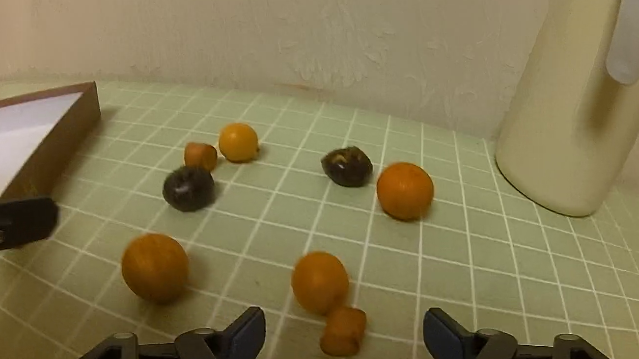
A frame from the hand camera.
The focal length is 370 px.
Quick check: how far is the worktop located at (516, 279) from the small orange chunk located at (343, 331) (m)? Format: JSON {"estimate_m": 0.14}
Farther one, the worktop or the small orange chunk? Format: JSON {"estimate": "worktop"}
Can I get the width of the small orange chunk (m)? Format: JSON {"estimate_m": 0.02}
